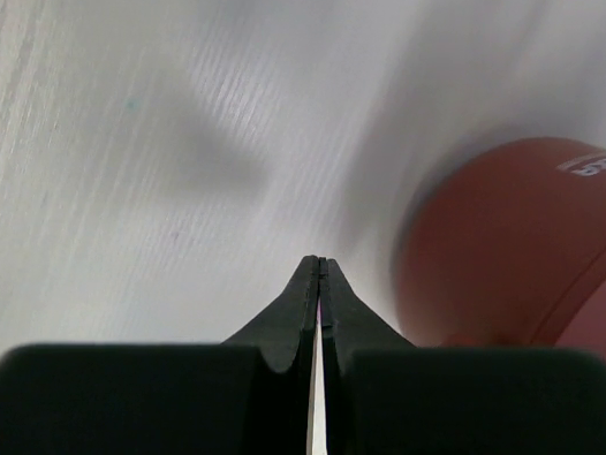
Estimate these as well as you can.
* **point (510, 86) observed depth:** 21 centimeters
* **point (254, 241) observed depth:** 20 centimeters
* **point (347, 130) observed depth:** 19 centimeters
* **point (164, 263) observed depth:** 19 centimeters
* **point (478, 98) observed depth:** 21 centimeters
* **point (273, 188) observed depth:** 19 centimeters
